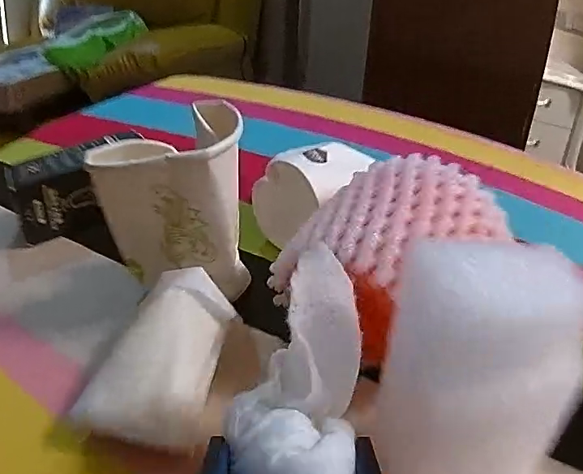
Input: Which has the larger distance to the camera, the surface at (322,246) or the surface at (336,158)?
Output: The farther one is the surface at (336,158).
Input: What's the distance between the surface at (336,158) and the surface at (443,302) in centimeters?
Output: approx 14.7 cm
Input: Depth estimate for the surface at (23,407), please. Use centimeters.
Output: The camera is 16.8 cm from the surface at (23,407).
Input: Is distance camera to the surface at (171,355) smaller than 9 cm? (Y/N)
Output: N.
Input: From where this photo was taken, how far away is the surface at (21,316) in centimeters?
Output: I'd say 21.4 cm.
